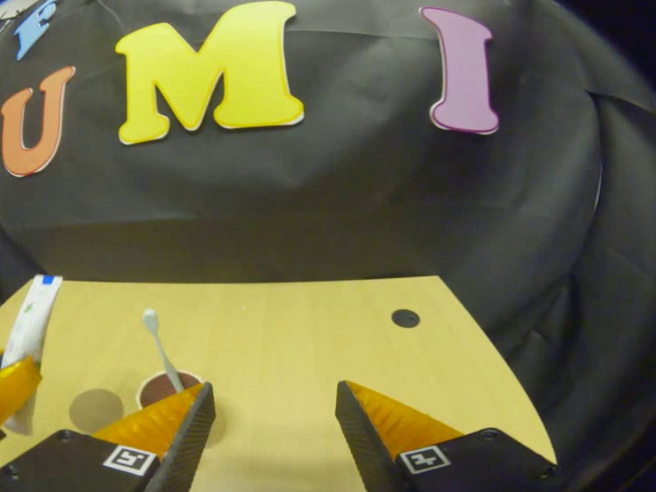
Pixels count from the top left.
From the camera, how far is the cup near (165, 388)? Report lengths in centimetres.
23.3 cm
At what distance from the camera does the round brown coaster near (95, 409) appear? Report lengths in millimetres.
229 mm
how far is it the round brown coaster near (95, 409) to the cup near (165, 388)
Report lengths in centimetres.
16.3 cm
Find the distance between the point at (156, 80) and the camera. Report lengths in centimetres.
36.5 cm
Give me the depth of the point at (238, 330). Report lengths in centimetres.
43.9 cm
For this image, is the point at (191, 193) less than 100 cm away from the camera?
yes
